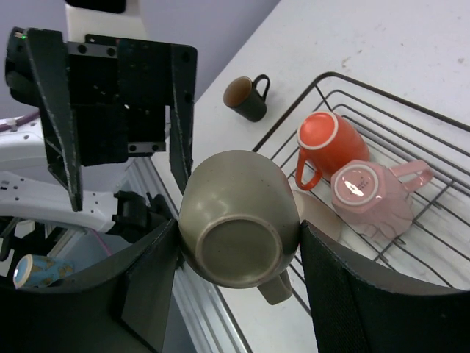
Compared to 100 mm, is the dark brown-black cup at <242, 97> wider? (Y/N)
N
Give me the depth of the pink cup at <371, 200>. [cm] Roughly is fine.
Somewhere near 30 cm.
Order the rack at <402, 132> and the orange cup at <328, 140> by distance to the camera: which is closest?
Closer: the orange cup
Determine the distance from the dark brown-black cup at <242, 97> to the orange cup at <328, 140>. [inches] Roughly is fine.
Roughly 11 in in a straight line.
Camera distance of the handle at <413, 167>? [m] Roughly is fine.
Looks like 0.33 m.
